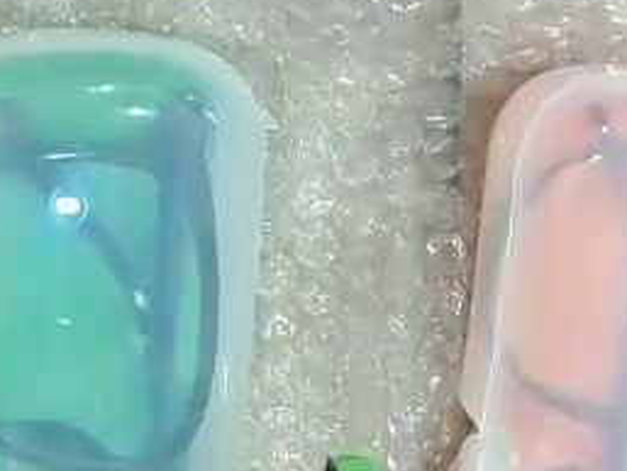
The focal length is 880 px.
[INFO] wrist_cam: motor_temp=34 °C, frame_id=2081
What's the range from the camera to the mint green case at [71, 381] (meters)?
0.138

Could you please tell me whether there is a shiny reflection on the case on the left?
Yes, there is a bright reflection on the case on the left.

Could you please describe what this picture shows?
Two translucent plastic cases, one teal green and one pale pink, lie on clear bubble wrap, with a small bit of something bright green at the bottom edge.

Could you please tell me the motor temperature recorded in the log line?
The recorded motor temperature is 34 °C.

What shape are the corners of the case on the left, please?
Rounded

